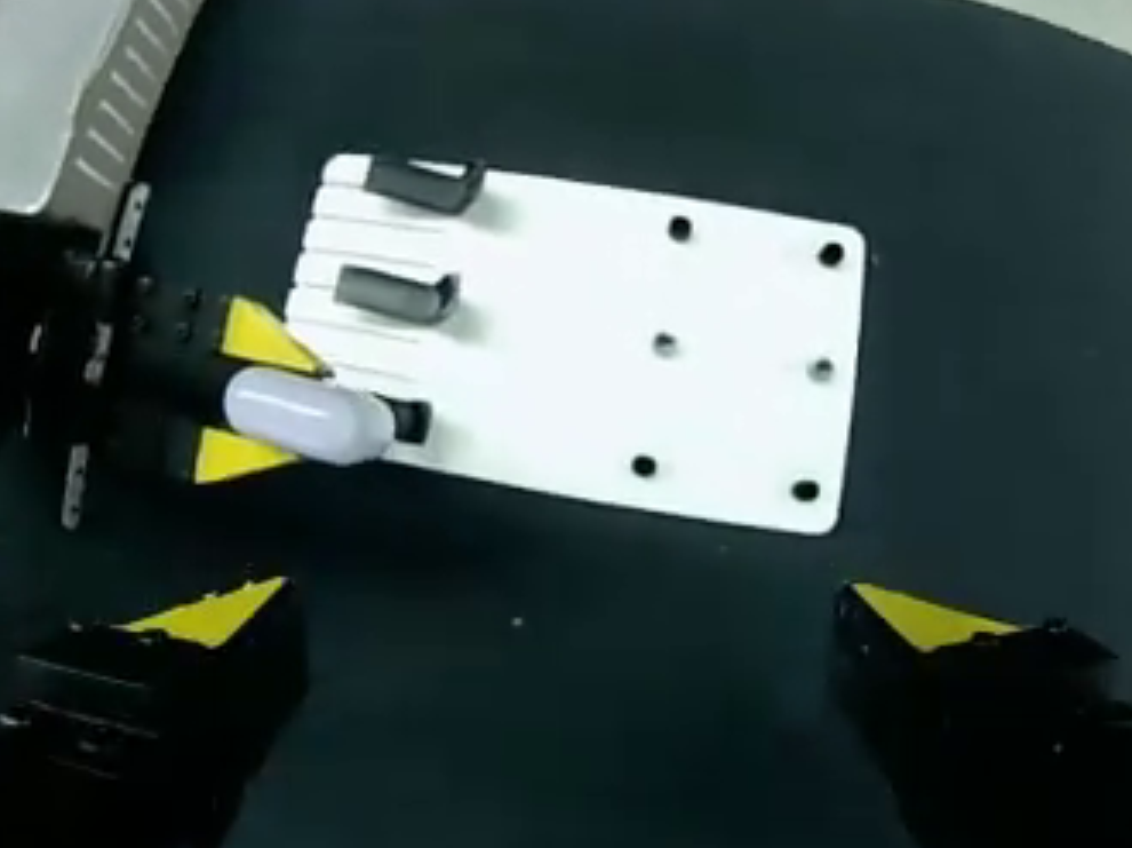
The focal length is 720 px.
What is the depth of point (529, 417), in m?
0.35
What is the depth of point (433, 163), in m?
0.39
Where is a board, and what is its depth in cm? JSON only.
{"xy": [626, 345], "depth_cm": 35.7}
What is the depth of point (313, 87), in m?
0.41
